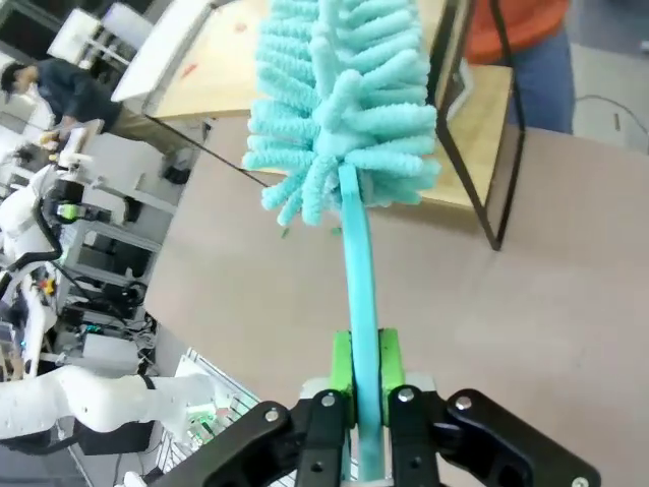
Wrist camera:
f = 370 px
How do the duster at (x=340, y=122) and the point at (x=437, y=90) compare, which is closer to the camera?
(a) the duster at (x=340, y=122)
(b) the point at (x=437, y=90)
(a)
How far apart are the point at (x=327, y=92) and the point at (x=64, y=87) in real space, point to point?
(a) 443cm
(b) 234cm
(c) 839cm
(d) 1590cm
(b)
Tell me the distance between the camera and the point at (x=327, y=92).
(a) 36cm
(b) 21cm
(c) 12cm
(c)
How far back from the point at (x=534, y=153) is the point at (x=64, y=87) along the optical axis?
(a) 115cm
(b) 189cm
(a)
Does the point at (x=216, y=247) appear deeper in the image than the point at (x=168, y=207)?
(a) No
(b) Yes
(a)
